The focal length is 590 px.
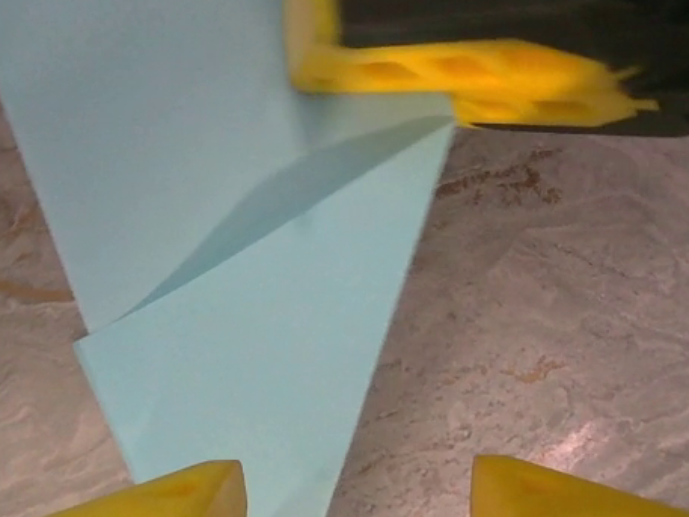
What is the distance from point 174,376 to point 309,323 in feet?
0.128

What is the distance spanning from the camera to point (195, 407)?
0.432ft

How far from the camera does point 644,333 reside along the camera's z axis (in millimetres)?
152

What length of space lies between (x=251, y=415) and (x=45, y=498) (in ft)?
0.184

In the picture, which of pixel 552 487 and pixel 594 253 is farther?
pixel 594 253

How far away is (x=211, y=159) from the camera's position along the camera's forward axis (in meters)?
0.132

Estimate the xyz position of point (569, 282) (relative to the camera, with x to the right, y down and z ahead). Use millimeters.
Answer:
(58, 6, 151)

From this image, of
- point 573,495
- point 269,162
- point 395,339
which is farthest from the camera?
point 395,339

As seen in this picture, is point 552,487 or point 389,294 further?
point 389,294

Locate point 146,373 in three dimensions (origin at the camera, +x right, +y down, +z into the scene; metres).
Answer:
(-0.045, 0.026, 0.135)

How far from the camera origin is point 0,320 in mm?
140

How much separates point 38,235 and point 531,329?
12.4 cm

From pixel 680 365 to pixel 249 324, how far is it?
112mm

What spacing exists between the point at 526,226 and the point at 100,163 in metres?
0.107

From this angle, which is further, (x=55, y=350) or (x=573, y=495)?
(x=55, y=350)

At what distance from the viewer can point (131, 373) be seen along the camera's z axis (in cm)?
13.6

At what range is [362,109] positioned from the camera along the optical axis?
110 mm

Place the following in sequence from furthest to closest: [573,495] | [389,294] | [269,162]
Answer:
[269,162]
[389,294]
[573,495]

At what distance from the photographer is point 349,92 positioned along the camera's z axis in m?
0.108

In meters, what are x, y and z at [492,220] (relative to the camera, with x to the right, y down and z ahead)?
(0.038, -0.010, 0.151)

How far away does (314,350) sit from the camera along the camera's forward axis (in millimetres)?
116

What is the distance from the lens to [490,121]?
4.20 inches
